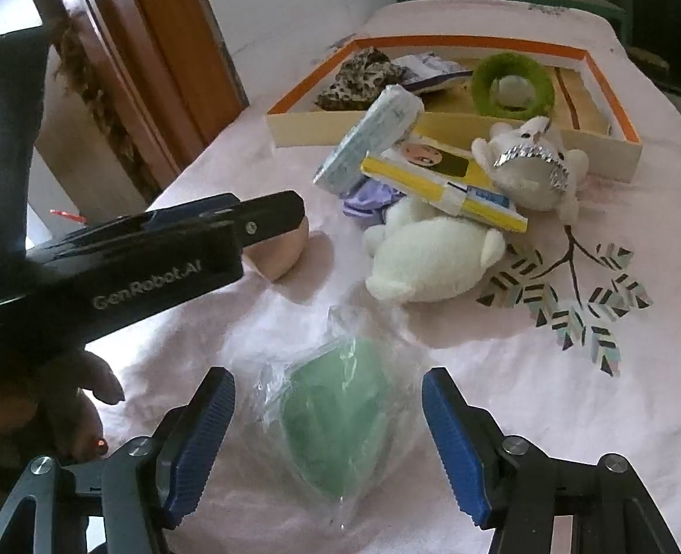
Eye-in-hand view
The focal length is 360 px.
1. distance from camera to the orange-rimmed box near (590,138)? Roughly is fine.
It's about 18 centimetres away.
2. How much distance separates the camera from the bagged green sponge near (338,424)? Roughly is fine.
It's roughly 12 centimetres from the lens.
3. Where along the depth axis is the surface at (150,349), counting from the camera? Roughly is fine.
About 19 centimetres.
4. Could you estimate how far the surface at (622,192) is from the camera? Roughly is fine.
I'd say 19 centimetres.
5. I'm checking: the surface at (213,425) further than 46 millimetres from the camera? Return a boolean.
true
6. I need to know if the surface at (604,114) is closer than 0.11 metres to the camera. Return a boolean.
false
